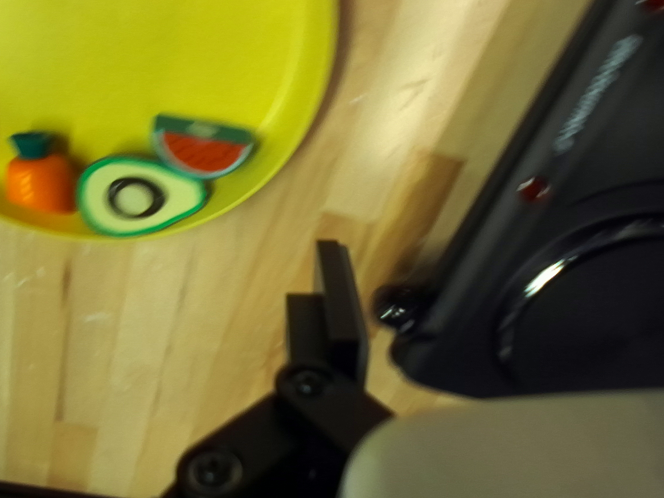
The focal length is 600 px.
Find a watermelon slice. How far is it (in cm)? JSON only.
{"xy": [201, 146], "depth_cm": 31.7}
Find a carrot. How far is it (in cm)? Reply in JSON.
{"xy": [39, 170], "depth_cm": 31.7}
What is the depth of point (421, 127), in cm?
33.7
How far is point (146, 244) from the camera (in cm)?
38.1
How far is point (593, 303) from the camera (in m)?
0.318
